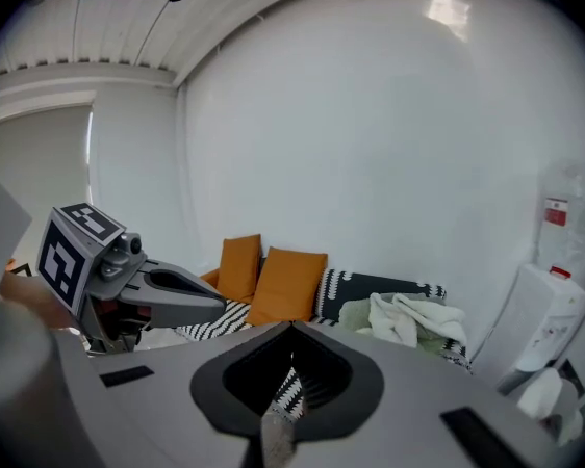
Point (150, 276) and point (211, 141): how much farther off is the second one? 1.16 meters
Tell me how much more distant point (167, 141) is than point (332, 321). 0.60 meters
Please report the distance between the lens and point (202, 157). 1.41 meters
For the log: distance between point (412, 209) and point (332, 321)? 0.76 meters
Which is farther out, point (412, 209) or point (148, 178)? Point (148, 178)
